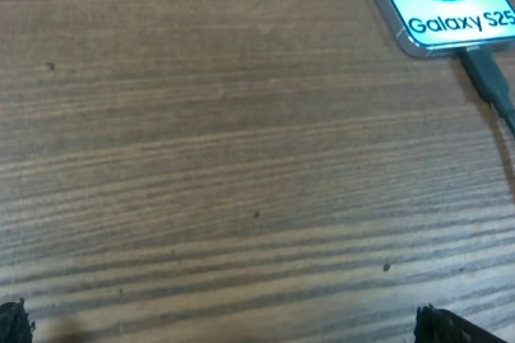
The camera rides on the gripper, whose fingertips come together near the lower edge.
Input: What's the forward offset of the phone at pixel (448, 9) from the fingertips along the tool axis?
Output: About 14.0 cm.
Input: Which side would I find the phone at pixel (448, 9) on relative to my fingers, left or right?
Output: Right.
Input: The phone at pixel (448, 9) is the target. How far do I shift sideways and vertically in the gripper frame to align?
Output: Right: 10.3 cm and up: 6.0 cm.
